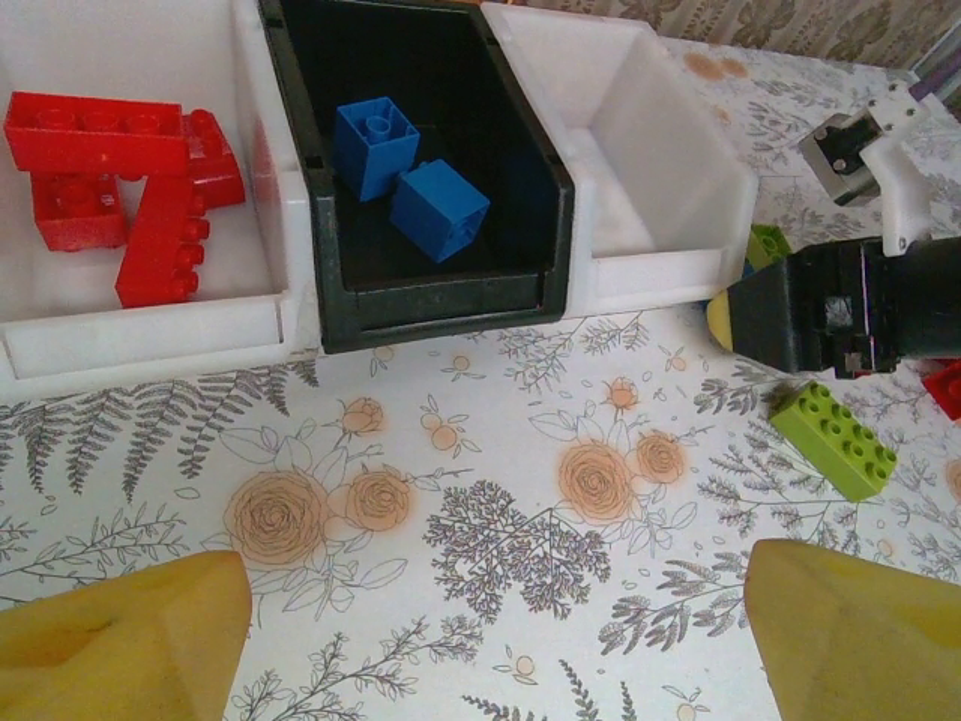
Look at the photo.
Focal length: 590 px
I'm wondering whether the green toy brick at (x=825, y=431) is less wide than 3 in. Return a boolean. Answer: True
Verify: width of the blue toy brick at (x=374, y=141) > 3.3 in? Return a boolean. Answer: False
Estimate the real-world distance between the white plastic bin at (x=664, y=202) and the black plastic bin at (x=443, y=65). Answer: 6.2 in.
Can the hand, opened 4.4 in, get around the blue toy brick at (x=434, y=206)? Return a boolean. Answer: True
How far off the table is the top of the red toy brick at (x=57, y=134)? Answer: 2.0 in.
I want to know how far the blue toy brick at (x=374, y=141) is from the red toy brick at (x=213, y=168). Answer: 3.1 in.
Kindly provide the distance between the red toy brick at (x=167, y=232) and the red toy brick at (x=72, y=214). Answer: 1.7 in.
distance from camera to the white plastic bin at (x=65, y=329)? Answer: 8.0 in.
